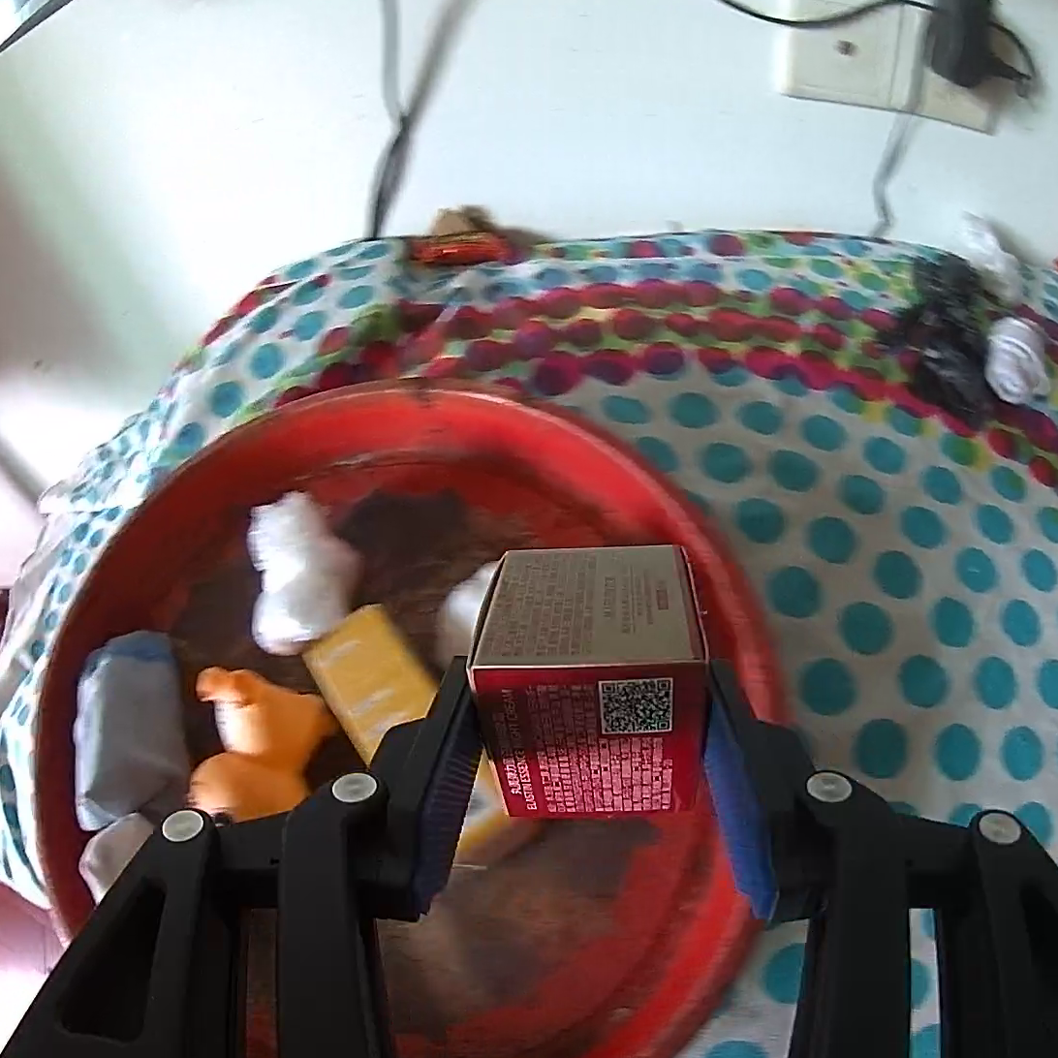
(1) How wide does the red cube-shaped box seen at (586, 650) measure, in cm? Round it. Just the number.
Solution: 4
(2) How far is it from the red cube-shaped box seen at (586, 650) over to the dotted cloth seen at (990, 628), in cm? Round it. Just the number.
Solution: 22
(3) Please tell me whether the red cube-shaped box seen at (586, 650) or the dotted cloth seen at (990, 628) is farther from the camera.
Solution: dotted cloth
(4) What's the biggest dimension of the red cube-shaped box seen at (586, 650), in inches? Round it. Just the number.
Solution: 2
